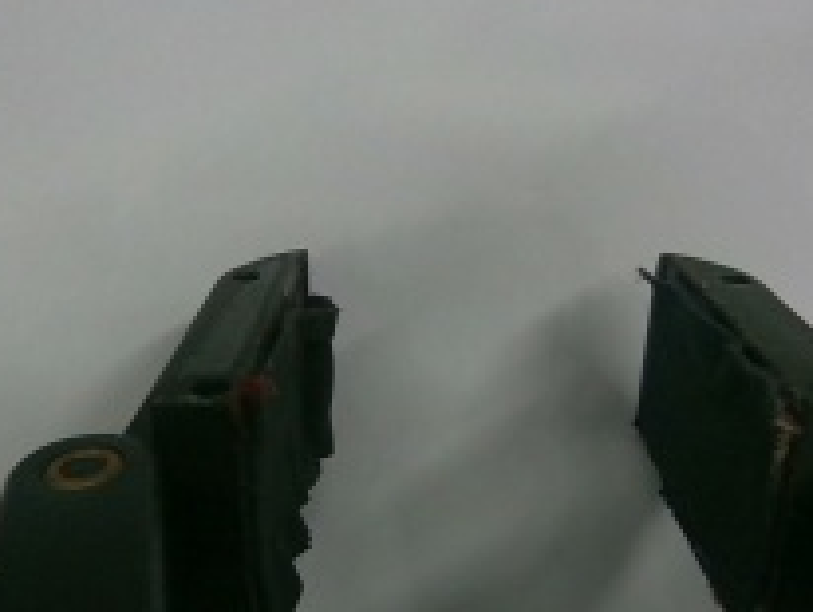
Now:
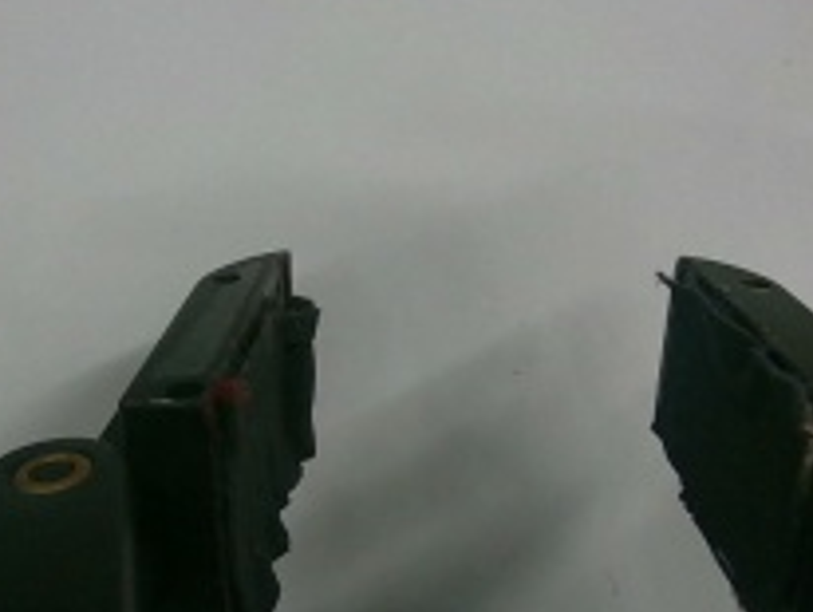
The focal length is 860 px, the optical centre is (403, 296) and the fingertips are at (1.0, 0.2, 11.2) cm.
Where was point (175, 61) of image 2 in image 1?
[232, 16]
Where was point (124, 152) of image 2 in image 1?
[178, 116]
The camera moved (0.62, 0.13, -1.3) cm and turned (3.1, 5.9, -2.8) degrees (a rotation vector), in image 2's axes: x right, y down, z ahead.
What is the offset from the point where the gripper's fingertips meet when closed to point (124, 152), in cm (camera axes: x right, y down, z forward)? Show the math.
In image 1: (178, 116)
Lens distortion: too large to triangulate
Depth by eye ≈ 14.3 cm
Right of the camera = (x - centre x) × depth / focal length = (124 - 403) × 14.3 / 860 = -4.6 cm
Down from the camera = (y - centre y) × depth / focal length = (152 - 296) × 14.3 / 860 = -2.4 cm
From the fingertips = (right, down, depth) - fingertips = (-4.6, -2.4, 14.3) - (1.0, 0.2, 11.2) = (-5.6, -2.6, 3.1) cm
Between the fingers? no
